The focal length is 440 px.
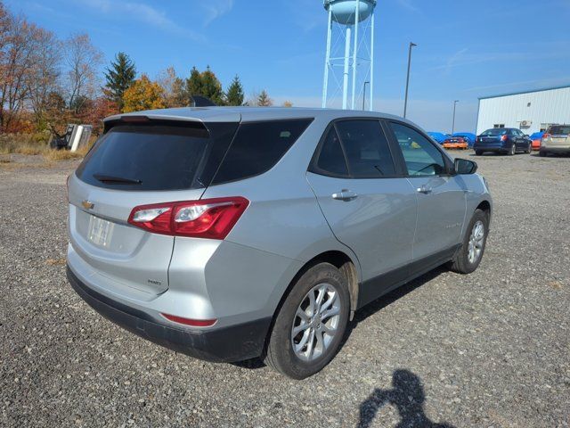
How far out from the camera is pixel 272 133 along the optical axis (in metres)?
2.73

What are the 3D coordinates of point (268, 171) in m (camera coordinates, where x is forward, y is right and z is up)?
(2.58, -0.10, 0.25)

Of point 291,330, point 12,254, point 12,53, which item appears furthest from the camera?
point 12,53

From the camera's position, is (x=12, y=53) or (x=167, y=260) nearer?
(x=167, y=260)

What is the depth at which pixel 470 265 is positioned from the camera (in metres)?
5.05

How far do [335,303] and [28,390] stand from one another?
2002 mm

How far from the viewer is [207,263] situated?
224 cm

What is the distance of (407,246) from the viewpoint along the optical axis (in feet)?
12.1

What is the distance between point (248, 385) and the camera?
2.85 m

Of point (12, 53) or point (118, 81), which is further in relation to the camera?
point (118, 81)

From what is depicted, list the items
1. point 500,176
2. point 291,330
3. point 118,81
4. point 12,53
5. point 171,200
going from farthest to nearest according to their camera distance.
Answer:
point 118,81 → point 12,53 → point 500,176 → point 291,330 → point 171,200

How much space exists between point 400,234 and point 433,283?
4.98 ft

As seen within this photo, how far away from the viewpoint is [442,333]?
3.64 m

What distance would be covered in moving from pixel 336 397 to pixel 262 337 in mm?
650

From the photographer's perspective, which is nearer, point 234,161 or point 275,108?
point 234,161

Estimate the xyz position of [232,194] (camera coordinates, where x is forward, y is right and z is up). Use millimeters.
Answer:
(2338, -281, 102)

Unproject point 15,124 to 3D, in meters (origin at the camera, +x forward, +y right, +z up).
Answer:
(36.09, -22.06, 7.33)

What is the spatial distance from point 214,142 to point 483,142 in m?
25.9

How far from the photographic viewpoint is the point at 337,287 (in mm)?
3020

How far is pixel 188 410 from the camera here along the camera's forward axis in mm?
2590

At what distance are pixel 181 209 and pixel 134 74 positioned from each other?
192 ft

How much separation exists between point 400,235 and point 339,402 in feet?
4.69

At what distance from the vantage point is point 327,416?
2.57 metres
